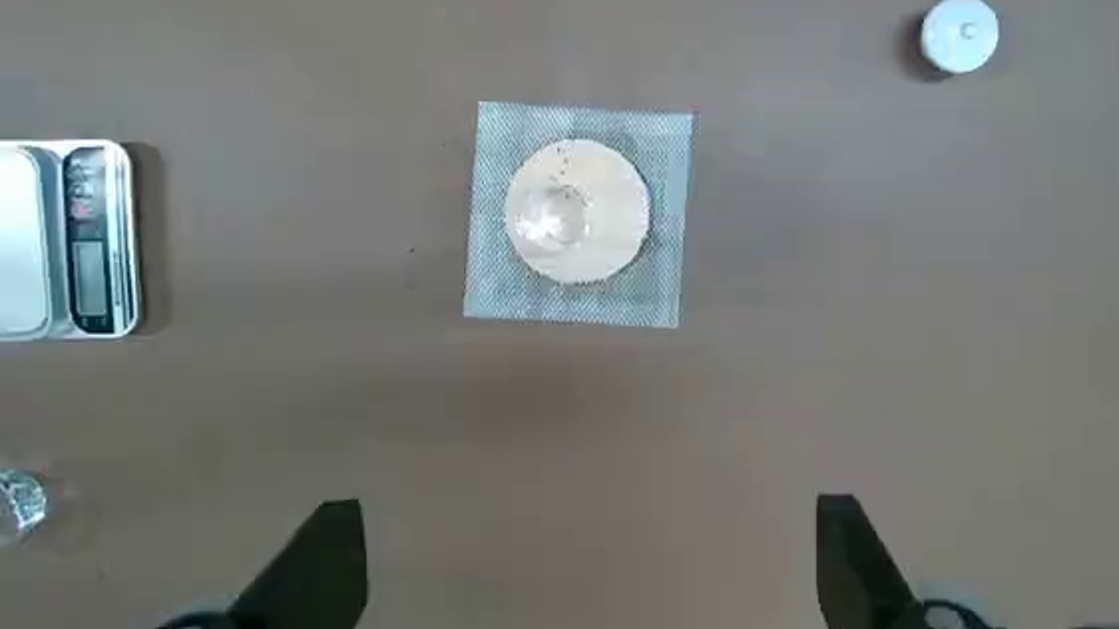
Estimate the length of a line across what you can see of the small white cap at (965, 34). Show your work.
Real size ≈ 5.1 cm
Endpoints: (922, 34), (998, 34)
Size in the image = 998 − 922 = 76 px
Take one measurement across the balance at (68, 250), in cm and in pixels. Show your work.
Real size ≈ 14.6 cm
Endpoints: (66, 142), (71, 337)
Size in the image = √((71 − 66)² + (337 − 142)²) = 195 px
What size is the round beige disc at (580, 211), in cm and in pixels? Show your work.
Real size ≈ 8.1 cm
Endpoints: (506, 211), (648, 211)
Size in the image = 648 − 506 = 142 px
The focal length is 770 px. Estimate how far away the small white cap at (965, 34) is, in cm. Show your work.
Distance from the camera = focal length × real size ÷ size in the image = 770 × 5.1 ÷ 76 = 51.7 cm
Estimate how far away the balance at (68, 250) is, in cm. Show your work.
Distance from the camera = focal length × real size ÷ size in the image = 770 × 14.6 ÷ 195 = 57.7 cm
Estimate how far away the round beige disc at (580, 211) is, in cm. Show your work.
Distance from the camera = focal length × real size ÷ size in the image = 770 × 8.1 ÷ 142 = 43.9 cm
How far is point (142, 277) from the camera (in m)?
0.590
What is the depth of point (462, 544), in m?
0.593
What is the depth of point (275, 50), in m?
0.577
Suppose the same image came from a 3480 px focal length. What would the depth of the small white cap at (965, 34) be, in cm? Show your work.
Distance from the camera = focal length × real size ÷ size in the image = 3480 × 5.1 ÷ 76 = 233.5 cm
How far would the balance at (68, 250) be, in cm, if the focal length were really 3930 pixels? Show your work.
Distance from the camera = focal length × real size ÷ size in the image = 3930 × 14.6 ÷ 195 = 294.2 cm
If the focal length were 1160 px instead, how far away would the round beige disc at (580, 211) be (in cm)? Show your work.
Distance from the camera = focal length × real size ÷ size in the image = 1160 × 8.1 ÷ 142 = 66.2 cm
